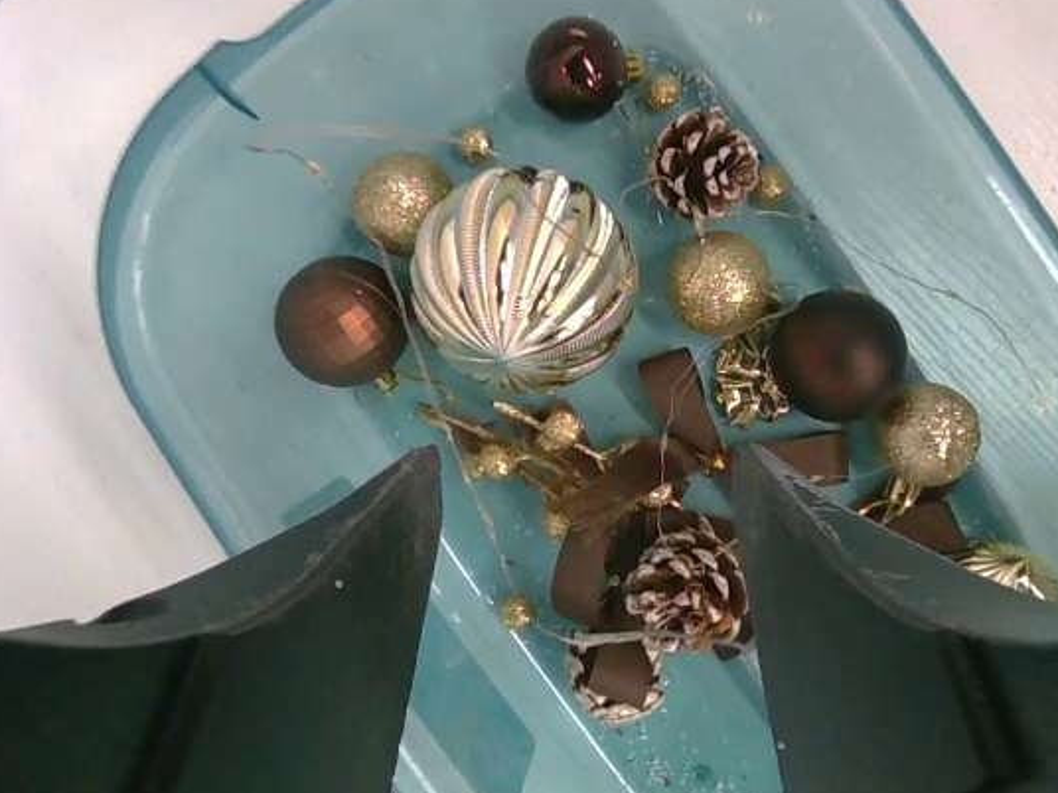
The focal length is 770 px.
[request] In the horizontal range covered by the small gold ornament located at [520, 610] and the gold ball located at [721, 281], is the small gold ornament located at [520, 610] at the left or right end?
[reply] left
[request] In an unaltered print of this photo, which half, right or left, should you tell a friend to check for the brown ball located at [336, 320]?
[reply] left
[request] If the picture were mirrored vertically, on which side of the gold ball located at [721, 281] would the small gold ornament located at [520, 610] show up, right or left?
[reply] left
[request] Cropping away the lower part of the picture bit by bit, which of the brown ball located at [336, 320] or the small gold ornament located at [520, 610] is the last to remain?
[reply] the brown ball
